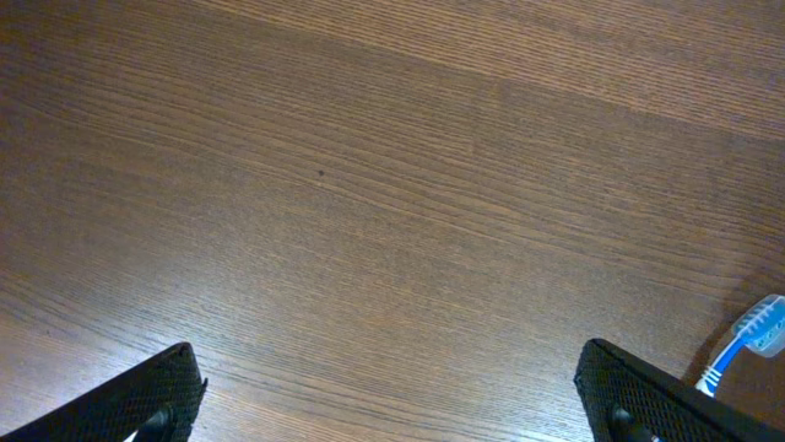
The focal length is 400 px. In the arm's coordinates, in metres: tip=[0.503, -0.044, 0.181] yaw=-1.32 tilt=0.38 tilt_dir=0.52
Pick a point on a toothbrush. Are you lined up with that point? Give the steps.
Toothbrush: pixel (758, 327)
Spot straight below the gripper: (421, 245)
Offset right in the picture ≈ 0.216 m
Offset up in the picture ≈ -0.045 m
Picture right, in the arm's axes = (cos(yaw), sin(yaw)) = (cos(-1.32), sin(-1.32)) = (0.248, -0.969)
Picture up, in the arm's axes = (-sin(yaw), cos(yaw)) = (0.969, 0.248)
Move = offset right × picture right + offset up × picture up = 0.216 × (0.248, -0.969) + (-0.045) × (0.969, 0.248) = (0.010, -0.220) m
Goal = tip + move = (0.503, -0.044) + (0.010, -0.220) = (0.513, -0.264) m
Length of the move = √(0.010² + (-0.220)²) = 0.220 m
Lined up (within 0.02 m)? 0.220 ≥ 0.02, so no
